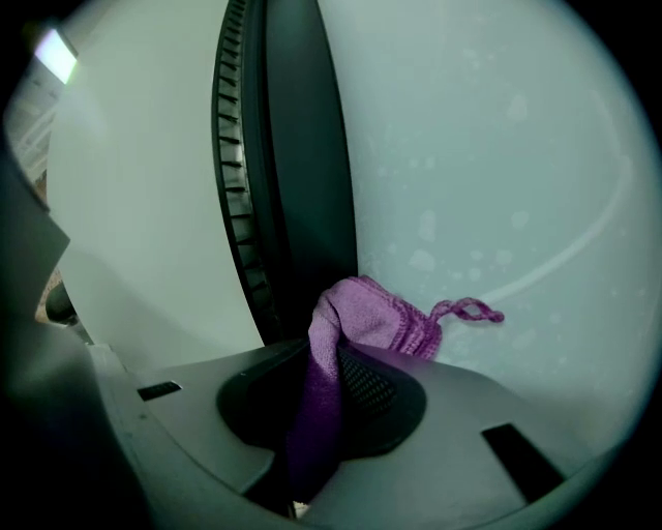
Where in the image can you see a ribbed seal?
(233,155)

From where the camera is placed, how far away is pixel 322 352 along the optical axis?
3.71 inches

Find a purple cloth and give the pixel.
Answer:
[365,319]

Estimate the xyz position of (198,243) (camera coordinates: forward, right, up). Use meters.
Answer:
(0.139, -0.145, 0.021)

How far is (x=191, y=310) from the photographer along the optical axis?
15.1 cm

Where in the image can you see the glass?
(498, 144)

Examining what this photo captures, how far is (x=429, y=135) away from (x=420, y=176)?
1.8cm

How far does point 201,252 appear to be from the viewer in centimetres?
14.2

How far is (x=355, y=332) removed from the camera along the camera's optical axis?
0.10 metres

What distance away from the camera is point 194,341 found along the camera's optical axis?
0.16m

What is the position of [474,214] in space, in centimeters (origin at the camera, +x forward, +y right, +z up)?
(4.6, 5.5, 1.9)

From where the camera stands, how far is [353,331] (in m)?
0.10

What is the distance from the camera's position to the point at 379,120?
6.2 centimetres

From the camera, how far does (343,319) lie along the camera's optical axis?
0.342 ft
